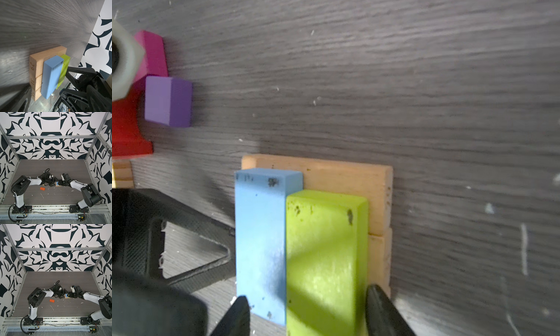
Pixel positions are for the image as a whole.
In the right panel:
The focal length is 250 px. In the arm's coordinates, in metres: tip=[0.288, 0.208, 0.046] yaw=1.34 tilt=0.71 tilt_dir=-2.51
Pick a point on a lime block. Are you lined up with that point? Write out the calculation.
Lime block: pixel (326, 256)
Spot straight below the gripper: (308, 293)
Gap right in the image ≈ 0.008 m
Gap up in the image ≈ 0.015 m
Image right, in the arm's axes = (cos(yaw), sin(yaw)) = (cos(1.34), sin(1.34)) = (0.229, 0.973)
Image up, in the arm's axes = (-sin(yaw), cos(yaw)) = (-0.973, 0.229)
Move = gap right × image right + gap up × image up = 0.008 × (0.229, 0.973) + 0.015 × (-0.973, 0.229) = (-0.013, 0.011) m
Target = tip + move = (0.288, 0.208) + (-0.013, 0.011) = (0.275, 0.219) m
Length of the move = √((-0.013)² + 0.011²) = 0.017 m
Lined up (within 0.02 m)? 0.017 < 0.02, so yes
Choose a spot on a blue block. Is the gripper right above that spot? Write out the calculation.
Blue block: pixel (260, 230)
Spot straight below the gripper: (308, 293)
Gap right in the image ≈ -0.024 m
Gap up in the image ≈ 0.019 m
Image right, in the arm's axes = (cos(yaw), sin(yaw)) = (cos(1.34), sin(1.34)) = (0.229, 0.973)
Image up, in the arm's axes = (-sin(yaw), cos(yaw)) = (-0.973, 0.229)
Move = gap right × image right + gap up × image up = -0.024 × (0.229, 0.973) + 0.019 × (-0.973, 0.229) = (-0.024, -0.019) m
Target = tip + move = (0.288, 0.208) + (-0.024, -0.019) = (0.264, 0.189) m
Length of the move = √((-0.024)² + (-0.019)²) = 0.031 m
Lined up (within 0.02 m)? 0.031 ≥ 0.02, so no
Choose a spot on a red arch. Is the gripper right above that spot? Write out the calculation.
Red arch: pixel (116, 130)
Spot straight below the gripper: (308, 293)
Gap right in the image ≈ -0.175 m
Gap up in the image ≈ 0.065 m
Image right, in the arm's axes = (cos(yaw), sin(yaw)) = (cos(1.34), sin(1.34)) = (0.229, 0.973)
Image up, in the arm's axes = (-sin(yaw), cos(yaw)) = (-0.973, 0.229)
Move = gap right × image right + gap up × image up = -0.175 × (0.229, 0.973) + 0.065 × (-0.973, 0.229) = (-0.103, -0.155) m
Target = tip + move = (0.288, 0.208) + (-0.103, -0.155) = (0.185, 0.053) m
Length of the move = √((-0.103)² + (-0.155)²) = 0.186 m
Lined up (within 0.02 m)? 0.186 ≥ 0.02, so no
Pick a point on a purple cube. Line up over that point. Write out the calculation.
Purple cube: pixel (169, 101)
Spot straight below the gripper: (308, 293)
Gap right in the image ≈ -0.109 m
Gap up in the image ≈ 0.080 m
Image right, in the arm's axes = (cos(yaw), sin(yaw)) = (cos(1.34), sin(1.34)) = (0.229, 0.973)
Image up, in the arm's axes = (-sin(yaw), cos(yaw)) = (-0.973, 0.229)
Move = gap right × image right + gap up × image up = -0.109 × (0.229, 0.973) + 0.080 × (-0.973, 0.229) = (-0.103, -0.088) m
Target = tip + move = (0.288, 0.208) + (-0.103, -0.088) = (0.185, 0.120) m
Length of the move = √((-0.103)² + (-0.088)²) = 0.135 m
Already lined up (within 0.02 m)? 0.135 ≥ 0.02, so no
